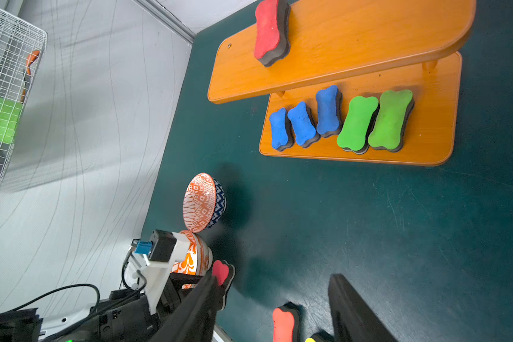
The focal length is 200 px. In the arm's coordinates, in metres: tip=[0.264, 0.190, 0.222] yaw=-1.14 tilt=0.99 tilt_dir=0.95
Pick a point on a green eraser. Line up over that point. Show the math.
Green eraser: pixel (397, 103)
Spot straight below the gripper: (371, 268)
Offset right in the image: about 0.065 m
Offset up in the image: about 0.182 m
Image right, in the arm's axes = (cos(yaw), sin(yaw)) = (cos(-1.14), sin(-1.14)) = (0.418, -0.909)
Image up, in the arm's axes = (-sin(yaw), cos(yaw)) = (0.909, 0.418)
Move = offset right * image right + offset up * image up = 0.065 * (0.418, -0.909) + 0.182 * (0.909, 0.418) = (0.193, 0.017) m
Target = tip + move = (0.264, 0.190) + (0.193, 0.017) = (0.457, 0.207) m
Length of the move = sqrt(0.193^2 + 0.017^2) = 0.194 m
Lined up to begin with (within 0.02 m)? 0.194 >= 0.02, so no
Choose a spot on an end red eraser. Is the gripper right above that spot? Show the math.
End red eraser: pixel (270, 24)
Spot straight below the gripper: (371, 268)
Offset right in the image: about -0.030 m
Offset up in the image: about 0.235 m
Image right, in the arm's axes = (cos(yaw), sin(yaw)) = (cos(-1.14), sin(-1.14)) = (0.418, -0.909)
Image up, in the arm's axes = (-sin(yaw), cos(yaw)) = (0.909, 0.418)
Move = offset right * image right + offset up * image up = -0.030 * (0.418, -0.909) + 0.235 * (0.909, 0.418) = (0.201, 0.125) m
Target = tip + move = (0.264, 0.190) + (0.201, 0.125) = (0.465, 0.315) m
Length of the move = sqrt(0.201^2 + 0.125^2) = 0.237 m
Lined up (within 0.02 m)? 0.237 >= 0.02, so no
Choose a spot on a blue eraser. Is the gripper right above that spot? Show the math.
Blue eraser: pixel (300, 113)
Spot straight below the gripper: (371, 268)
Offset right in the image: about -0.067 m
Offset up in the image: about 0.222 m
Image right, in the arm's axes = (cos(yaw), sin(yaw)) = (cos(-1.14), sin(-1.14)) = (0.418, -0.909)
Image up, in the arm's axes = (-sin(yaw), cos(yaw)) = (0.909, 0.418)
Move = offset right * image right + offset up * image up = -0.067 * (0.418, -0.909) + 0.222 * (0.909, 0.418) = (0.174, 0.154) m
Target = tip + move = (0.264, 0.190) + (0.174, 0.154) = (0.438, 0.344) m
Length of the move = sqrt(0.174^2 + 0.154^2) = 0.232 m
Lined up (within 0.02 m)? 0.232 >= 0.02, so no
